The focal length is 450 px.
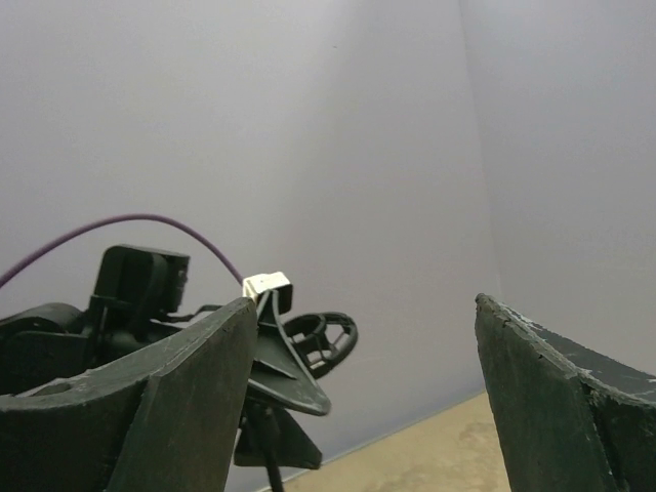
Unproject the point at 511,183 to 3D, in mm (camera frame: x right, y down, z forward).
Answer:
(360, -121, 842)

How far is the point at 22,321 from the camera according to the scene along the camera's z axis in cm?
36.3

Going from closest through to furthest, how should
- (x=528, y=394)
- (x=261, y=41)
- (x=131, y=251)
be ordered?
(x=528, y=394) → (x=131, y=251) → (x=261, y=41)

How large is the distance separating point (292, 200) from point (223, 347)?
0.667m

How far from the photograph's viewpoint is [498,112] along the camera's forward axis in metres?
0.834

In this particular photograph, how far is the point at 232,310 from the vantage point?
0.423 feet

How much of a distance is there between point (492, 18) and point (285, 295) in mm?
674

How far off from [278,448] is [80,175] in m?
0.502

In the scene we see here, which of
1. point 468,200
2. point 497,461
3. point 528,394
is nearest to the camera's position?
point 528,394

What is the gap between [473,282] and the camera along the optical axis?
90.9cm

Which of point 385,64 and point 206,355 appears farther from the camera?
point 385,64

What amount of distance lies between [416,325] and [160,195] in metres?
0.515

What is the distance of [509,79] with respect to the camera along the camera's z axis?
0.792m

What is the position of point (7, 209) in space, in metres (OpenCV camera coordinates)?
(-0.434, -0.049, 0.641)

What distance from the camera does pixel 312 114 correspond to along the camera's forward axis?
30.67 inches

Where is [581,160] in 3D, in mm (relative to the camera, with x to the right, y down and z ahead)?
(413, -140, 690)

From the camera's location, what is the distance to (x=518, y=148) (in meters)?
0.808

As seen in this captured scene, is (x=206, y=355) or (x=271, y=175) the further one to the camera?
(x=271, y=175)

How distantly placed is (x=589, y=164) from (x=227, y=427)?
2.412 ft

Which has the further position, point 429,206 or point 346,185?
point 429,206

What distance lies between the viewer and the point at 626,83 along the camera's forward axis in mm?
594

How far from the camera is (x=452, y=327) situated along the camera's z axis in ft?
2.936

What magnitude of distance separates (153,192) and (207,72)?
206 mm
